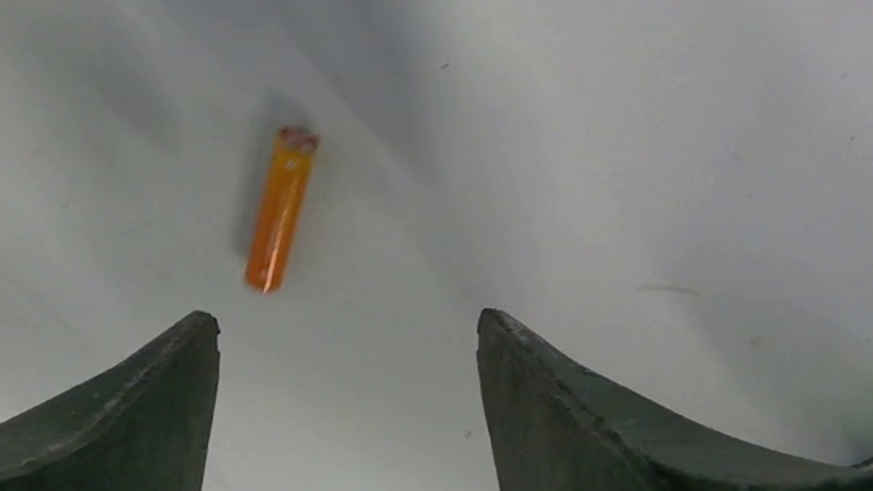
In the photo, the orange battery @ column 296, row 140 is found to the left of the gripper.
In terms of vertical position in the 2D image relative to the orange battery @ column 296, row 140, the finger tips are further down.
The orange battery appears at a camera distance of 0.163m.
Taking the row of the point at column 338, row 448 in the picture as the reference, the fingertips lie above it.
